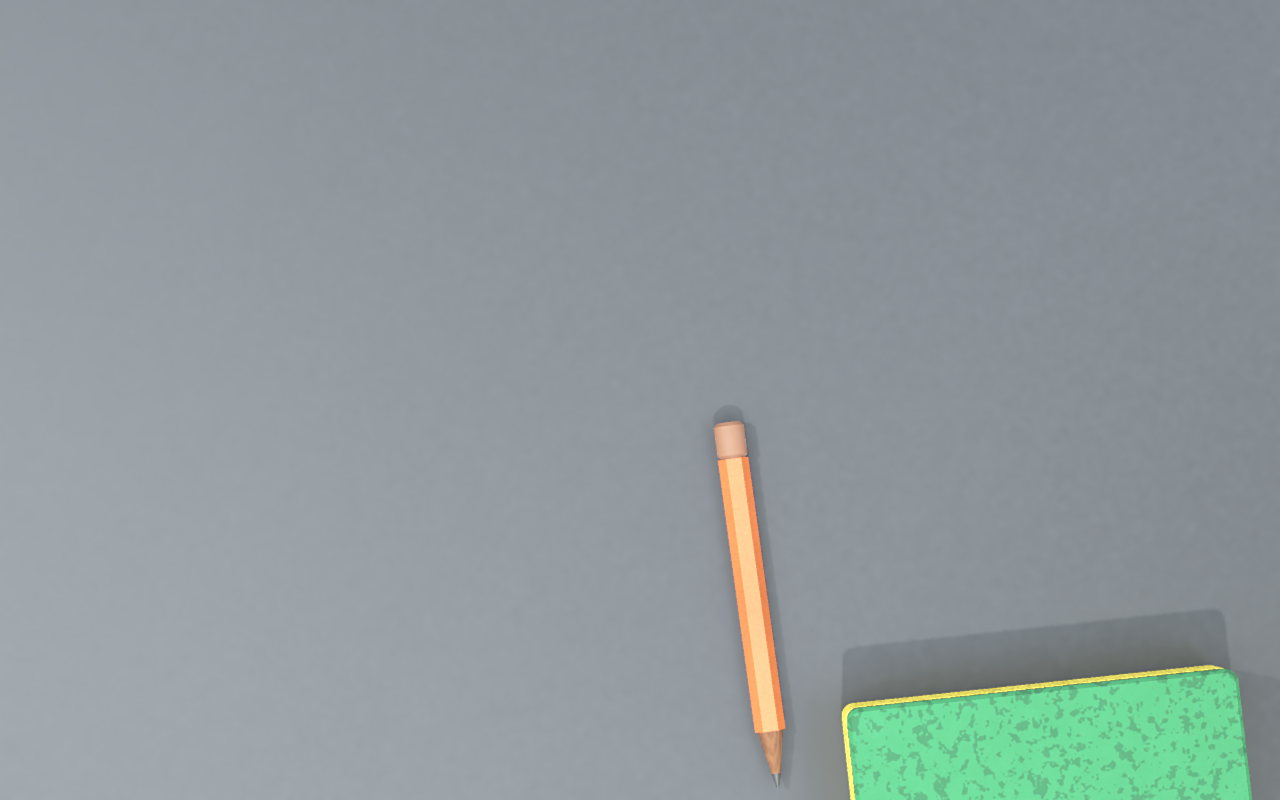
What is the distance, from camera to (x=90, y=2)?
767 mm

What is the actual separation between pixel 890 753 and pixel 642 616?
7.8cm

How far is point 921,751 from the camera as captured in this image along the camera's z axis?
0.733 m

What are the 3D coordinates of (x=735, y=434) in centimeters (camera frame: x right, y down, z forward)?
(2.6, 0.9, 75.3)

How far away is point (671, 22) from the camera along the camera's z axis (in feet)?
2.515

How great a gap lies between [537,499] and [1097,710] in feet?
0.524

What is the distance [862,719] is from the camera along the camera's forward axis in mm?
734

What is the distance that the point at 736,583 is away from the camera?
2.476ft

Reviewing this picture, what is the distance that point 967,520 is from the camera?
760mm

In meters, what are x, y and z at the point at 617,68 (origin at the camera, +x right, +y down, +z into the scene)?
(-0.006, -0.091, 0.766)

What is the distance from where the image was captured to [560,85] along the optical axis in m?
0.766

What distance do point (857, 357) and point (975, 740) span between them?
10.9 cm

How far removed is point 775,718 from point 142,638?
0.567 ft

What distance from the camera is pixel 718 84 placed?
0.766 metres
